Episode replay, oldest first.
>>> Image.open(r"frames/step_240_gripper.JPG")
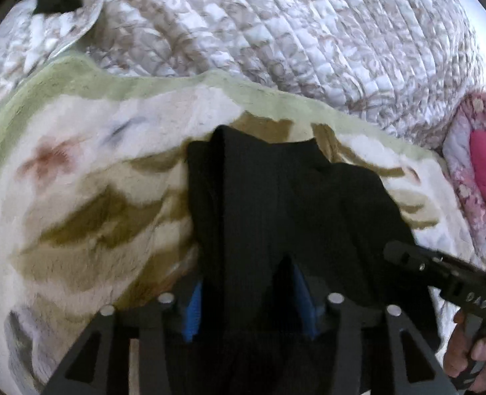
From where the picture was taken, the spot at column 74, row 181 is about 107 mm away.
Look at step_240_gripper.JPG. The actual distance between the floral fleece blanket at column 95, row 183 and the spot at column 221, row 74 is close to 191 mm.
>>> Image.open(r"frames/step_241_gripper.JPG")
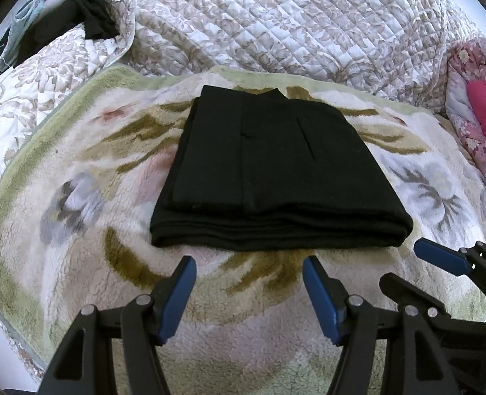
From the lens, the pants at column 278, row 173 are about 152 mm away.
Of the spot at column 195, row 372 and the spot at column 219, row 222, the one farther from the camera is the spot at column 219, row 222.
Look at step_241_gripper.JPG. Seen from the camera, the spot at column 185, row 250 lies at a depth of 146 mm.
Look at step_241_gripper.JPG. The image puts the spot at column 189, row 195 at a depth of 137 mm.
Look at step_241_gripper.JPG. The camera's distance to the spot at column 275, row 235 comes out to 137 mm.
